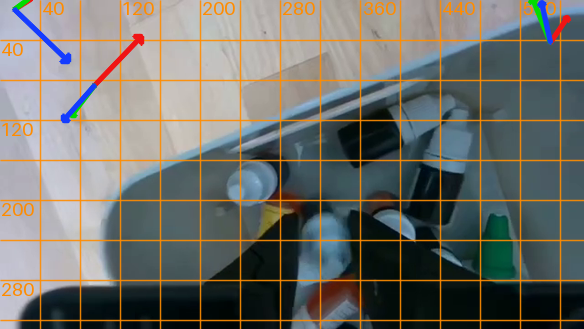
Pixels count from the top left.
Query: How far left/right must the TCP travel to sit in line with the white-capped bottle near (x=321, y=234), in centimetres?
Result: 0.1 cm to the left
